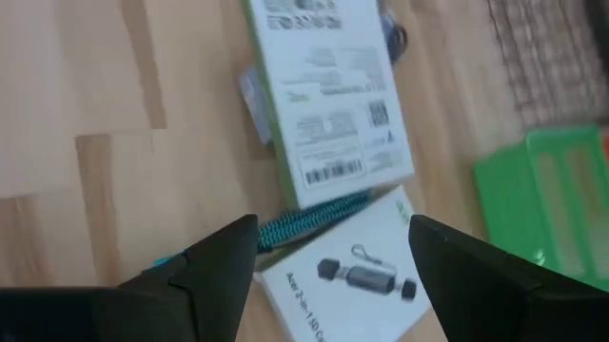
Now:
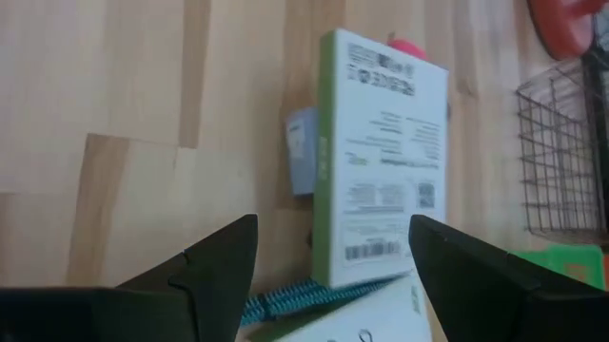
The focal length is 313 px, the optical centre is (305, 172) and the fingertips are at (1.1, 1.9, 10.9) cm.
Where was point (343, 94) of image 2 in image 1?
[268, 43]
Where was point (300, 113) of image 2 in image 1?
[246, 73]
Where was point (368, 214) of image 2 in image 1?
[321, 142]
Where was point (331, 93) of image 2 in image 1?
[259, 46]
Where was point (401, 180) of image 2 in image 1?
[348, 106]
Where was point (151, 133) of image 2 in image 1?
[125, 124]
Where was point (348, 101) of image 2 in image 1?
[275, 48]
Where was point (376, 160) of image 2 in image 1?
[317, 93]
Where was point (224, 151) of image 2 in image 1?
[191, 123]
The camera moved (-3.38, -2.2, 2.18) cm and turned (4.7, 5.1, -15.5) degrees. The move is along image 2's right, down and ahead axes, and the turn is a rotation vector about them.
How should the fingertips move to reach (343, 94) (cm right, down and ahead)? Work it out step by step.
Match in image 1: (268, 43)
Lens distortion: small
Without the rotation = (268, 43) rotated by (-4.7, -5.1, 15.5) degrees = (273, 62)
Parallax in x = 273 - 343 = -70 px
Pixels from centre = 273 - 305 = -32 px
Depth = (focal length * move right - pixels from centre * move ahead) / parallax = (313 * (-3.38) - (-32) * 2.18) / (-70) = (-1057.94 - (-69.76)) / (-70) = -988.18 / (-70) = 14.1 cm
Right of the camera = (x - centre x) * depth / focal length = (343 - 305) * 14.1 / 313 = 1.7 cm
Down from the camera = (y - centre y) * depth / focal length = (94 - 172) * 14.1 / 313 = -3.5 cm
From the fingertips = (right, down, depth) - fingertips = (1.7, -3.5, 14.1) - (1.1, 1.9, 10.9) = (0.6, -5.4, 3.2) cm
Between the fingers? no
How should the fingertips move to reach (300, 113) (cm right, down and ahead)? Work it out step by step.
Match in image 1: (246, 73)
Lens distortion: small
Without the rotation = (246, 73) rotated by (-4.7, -5.1, 15.5) degrees = (244, 83)
Parallax in x = 244 - 300 = -56 px
Pixels from centre = 244 - 305 = -61 px
Depth = (focal length * move right - pixels from centre * move ahead) / parallax = (313 * (-3.38) - (-61) * 2.18) / (-56) = (-1057.94 - (-132.98)) / (-56) = -924.96 / (-56) = 16.5 cm
Right of the camera = (x - centre x) * depth / focal length = (300 - 305) * 16.5 / 313 = -0.3 cm
Down from the camera = (y - centre y) * depth / focal length = (113 - 172) * 16.5 / 313 = -3.1 cm
From the fingertips = (right, down, depth) - fingertips = (-0.3, -3.1, 16.5) - (1.1, 1.9, 10.9) = (-1.4, -5.0, 5.6) cm
Between the fingers? no
